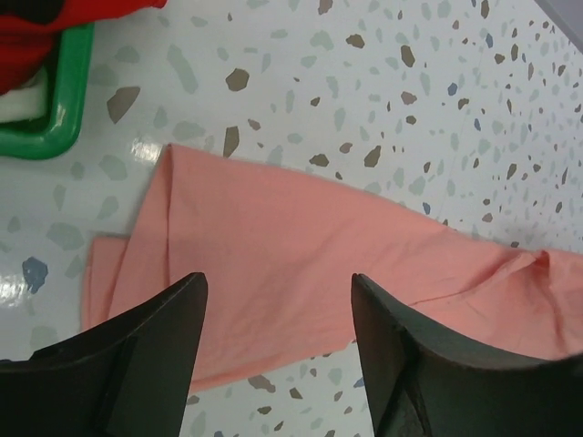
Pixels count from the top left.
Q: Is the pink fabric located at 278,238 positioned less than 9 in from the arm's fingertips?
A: yes
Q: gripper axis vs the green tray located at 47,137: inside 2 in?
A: no
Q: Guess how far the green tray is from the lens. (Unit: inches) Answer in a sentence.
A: I'd estimate 6.1 in.
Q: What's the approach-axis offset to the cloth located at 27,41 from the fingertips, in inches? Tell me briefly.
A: The cloth located at 27,41: 3.3 in.
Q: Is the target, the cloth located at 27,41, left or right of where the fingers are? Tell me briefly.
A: Left, no doubt.
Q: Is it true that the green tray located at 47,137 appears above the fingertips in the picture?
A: Yes.
